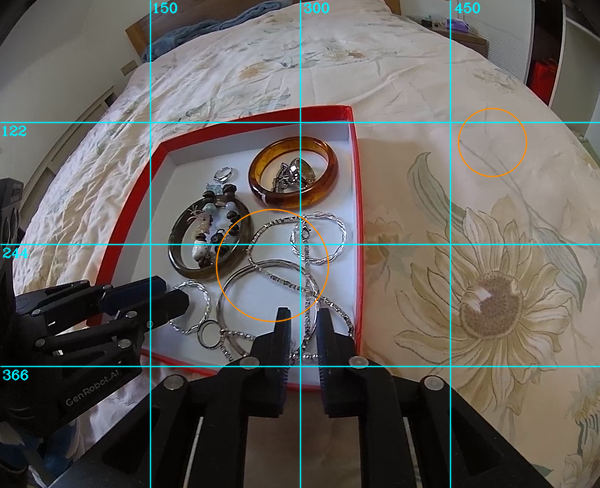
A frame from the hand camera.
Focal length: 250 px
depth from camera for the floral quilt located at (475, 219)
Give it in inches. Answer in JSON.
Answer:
{"value_in": 5.6}
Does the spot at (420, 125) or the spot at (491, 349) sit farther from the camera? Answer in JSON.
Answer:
{"value": "spot at (420, 125)"}
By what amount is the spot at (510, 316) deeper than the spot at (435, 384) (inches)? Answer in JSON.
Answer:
{"value_in": 1.7}
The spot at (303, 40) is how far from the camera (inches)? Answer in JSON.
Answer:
{"value_in": 19.5}
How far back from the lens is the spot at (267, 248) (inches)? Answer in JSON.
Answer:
{"value_in": 6.8}
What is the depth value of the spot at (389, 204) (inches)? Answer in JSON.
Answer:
{"value_in": 6.7}
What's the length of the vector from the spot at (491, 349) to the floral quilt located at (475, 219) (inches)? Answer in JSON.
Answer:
{"value_in": 3.5}
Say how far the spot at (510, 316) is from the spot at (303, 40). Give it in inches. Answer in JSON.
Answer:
{"value_in": 28.4}
